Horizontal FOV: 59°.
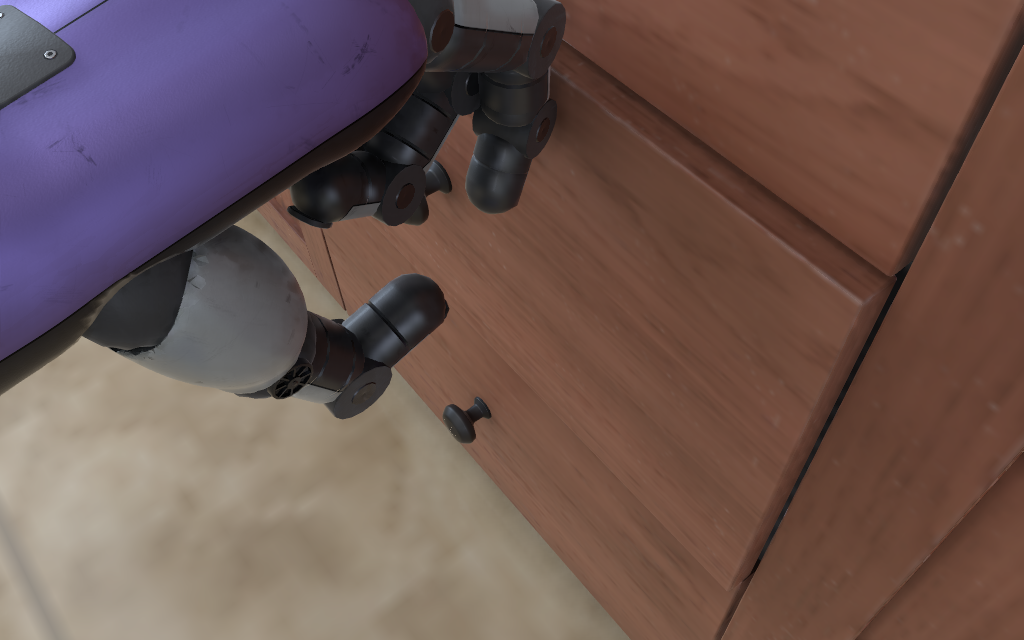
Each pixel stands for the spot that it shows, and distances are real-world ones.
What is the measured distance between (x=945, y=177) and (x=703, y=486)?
227 mm

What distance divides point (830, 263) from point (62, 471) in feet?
2.792

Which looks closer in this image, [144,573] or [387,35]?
[387,35]

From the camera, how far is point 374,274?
30.01 inches

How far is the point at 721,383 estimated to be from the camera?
1.225ft

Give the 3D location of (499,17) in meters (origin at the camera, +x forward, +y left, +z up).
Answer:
(0.279, 0.004, 0.093)

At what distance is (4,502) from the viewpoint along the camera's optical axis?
0.895 m

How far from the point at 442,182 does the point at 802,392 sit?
23.8cm

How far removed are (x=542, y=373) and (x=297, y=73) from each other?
33.4 centimetres

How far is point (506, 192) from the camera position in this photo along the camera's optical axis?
36.4 cm

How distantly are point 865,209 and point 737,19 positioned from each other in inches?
2.71

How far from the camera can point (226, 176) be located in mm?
217

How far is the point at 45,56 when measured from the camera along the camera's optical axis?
0.697 feet

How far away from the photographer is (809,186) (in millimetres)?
287

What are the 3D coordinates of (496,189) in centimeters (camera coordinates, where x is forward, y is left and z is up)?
(36.3, 0.6, 5.2)

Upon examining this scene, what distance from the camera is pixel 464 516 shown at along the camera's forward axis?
0.871 meters

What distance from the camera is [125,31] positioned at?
0.718 feet

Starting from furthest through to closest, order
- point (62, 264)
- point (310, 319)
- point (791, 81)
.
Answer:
point (310, 319) > point (791, 81) > point (62, 264)

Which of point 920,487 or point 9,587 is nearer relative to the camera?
point 920,487

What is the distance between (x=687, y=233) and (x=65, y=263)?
0.697ft

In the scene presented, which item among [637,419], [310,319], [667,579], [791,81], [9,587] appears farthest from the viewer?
[9,587]

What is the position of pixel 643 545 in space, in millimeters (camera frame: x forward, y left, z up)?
(586, -85, -145)

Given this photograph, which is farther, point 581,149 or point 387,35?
point 581,149
